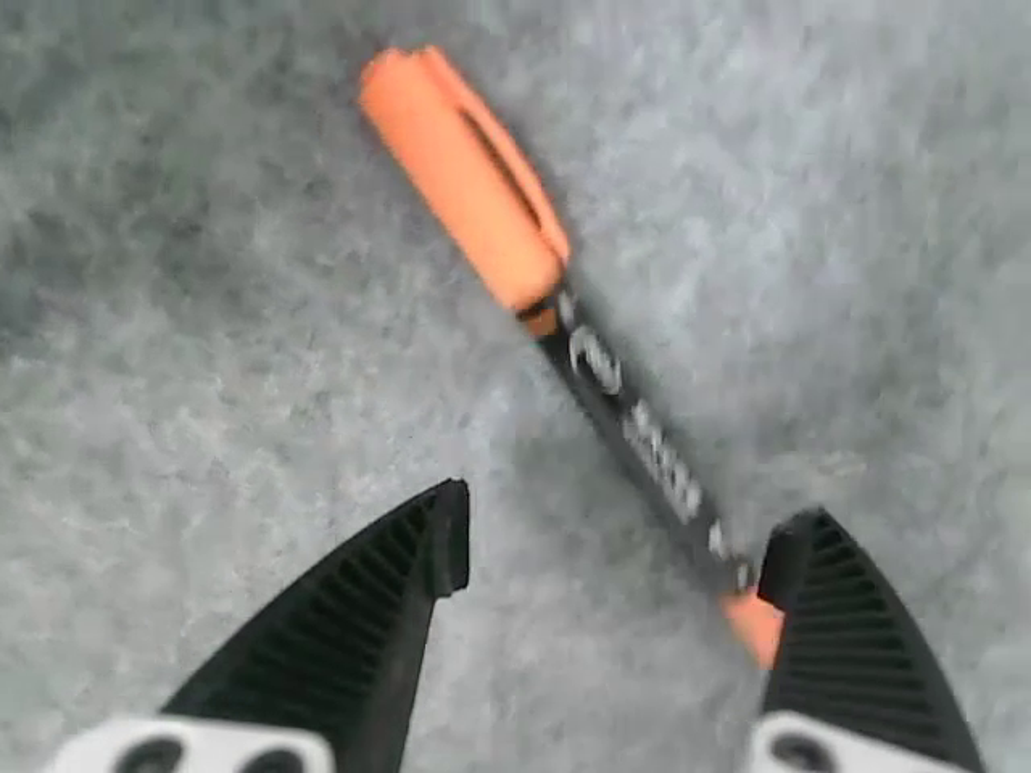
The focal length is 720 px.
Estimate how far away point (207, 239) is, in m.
0.125
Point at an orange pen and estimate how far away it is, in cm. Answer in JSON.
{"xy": [459, 157], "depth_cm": 11.6}
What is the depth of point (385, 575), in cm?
10.6
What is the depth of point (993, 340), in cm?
14.8
